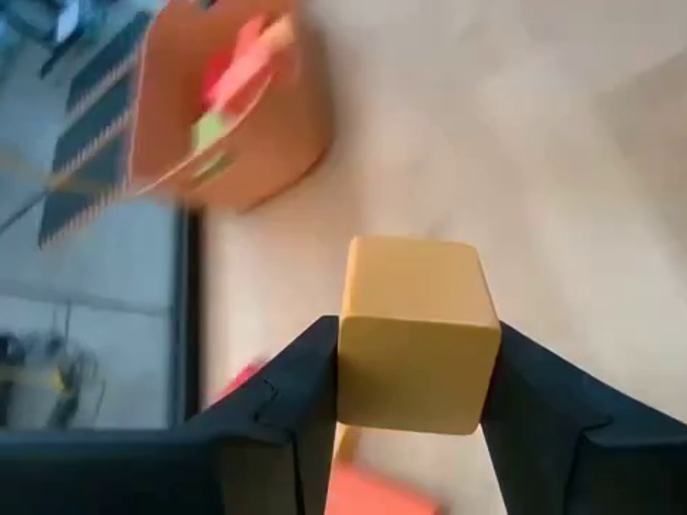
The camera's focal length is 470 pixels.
<question>What does the tan cube measure lengthwise? Tell me briefly.</question>
<answer>Physically, the tan cube is about 41 mm in length.</answer>
<question>How wide is the tan cube from the gripper's point of view? Tell me briefly.</question>
<answer>The physical width of the tan cube comes out to 28 mm.</answer>
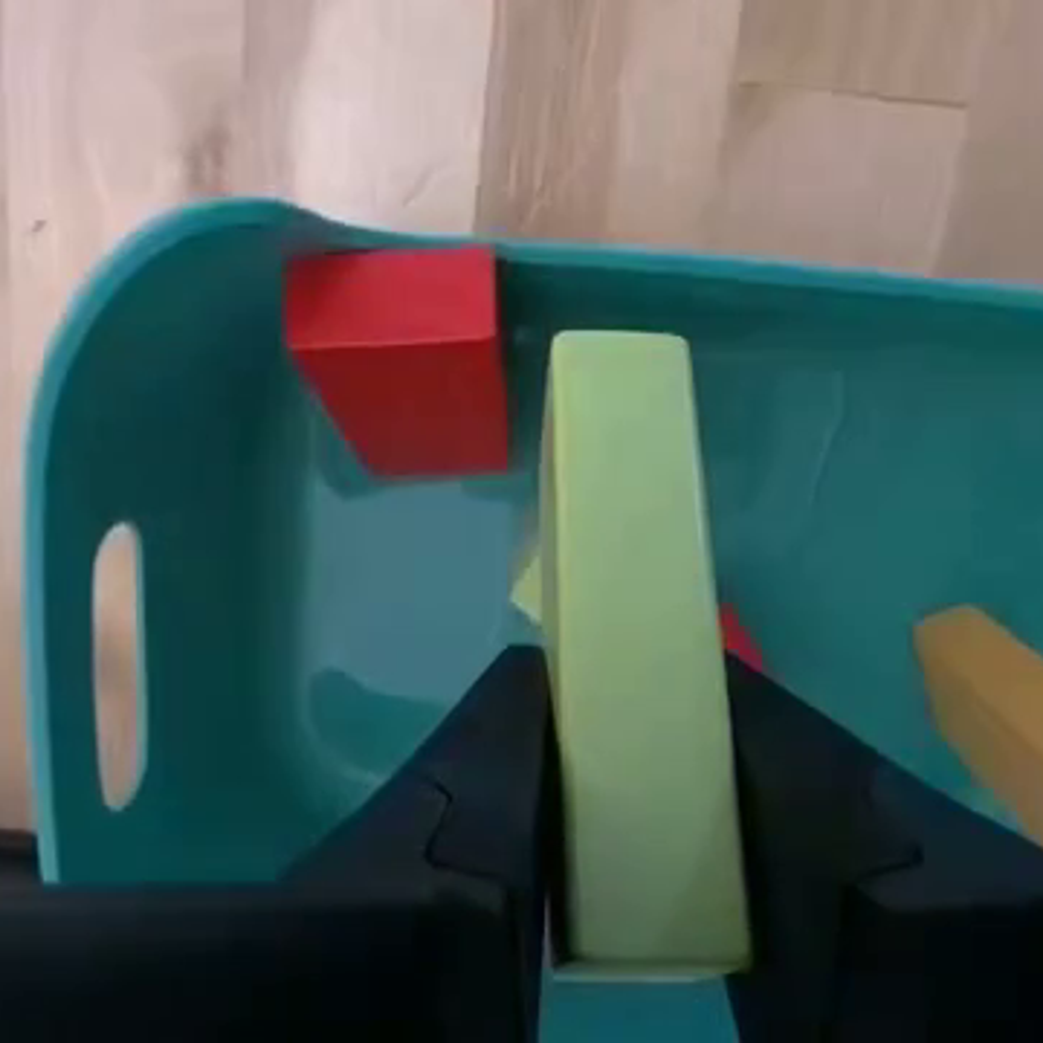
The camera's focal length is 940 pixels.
<question>How wide is the light green bar from the gripper's point of view? Tell me briefly.</question>
<answer>The physical width of the light green bar comes out to 16 mm.</answer>
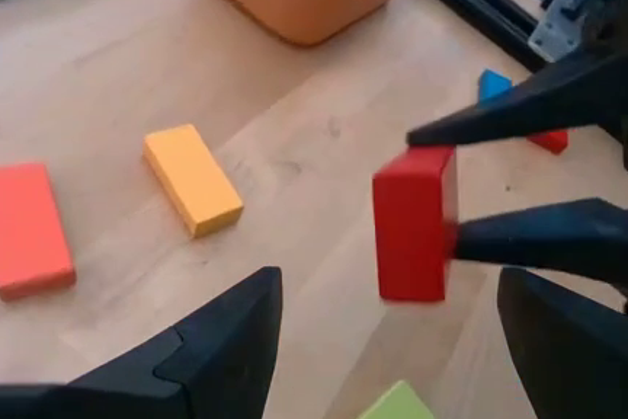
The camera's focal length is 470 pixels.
<question>How wide is the orange block at (x=191, y=178) from the gripper's point of view? Tell me briefly.</question>
<answer>The physical width of the orange block at (x=191, y=178) comes out to 31 mm.</answer>
